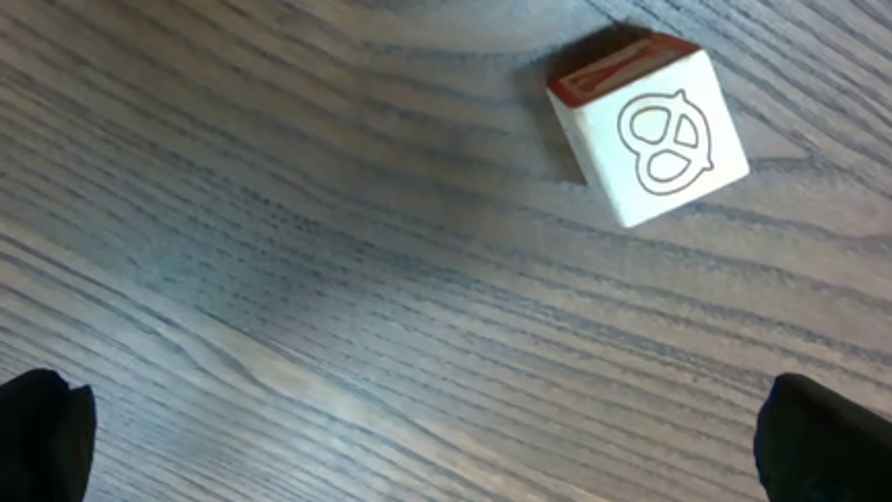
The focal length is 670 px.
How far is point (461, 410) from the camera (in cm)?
19.9
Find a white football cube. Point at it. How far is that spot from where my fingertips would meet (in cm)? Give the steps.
Where the fingertips would meet: pixel (394, 412), depth ≈ 9.5 cm
White football cube: pixel (639, 104), depth ≈ 13.8 cm
Ahead = object depth − fingertip depth = 13.8 − 9.5 = 4.3 cm
Right of the fingertips ≈ 5.0 cm
Down from the fingertips ≈ -4.8 cm
Straight-line distance = √(ahead² + right² + down²) = √(4.3² + 5.0² + (-4.8)²) = 8.2 cm
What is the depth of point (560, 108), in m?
0.15
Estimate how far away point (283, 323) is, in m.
0.19
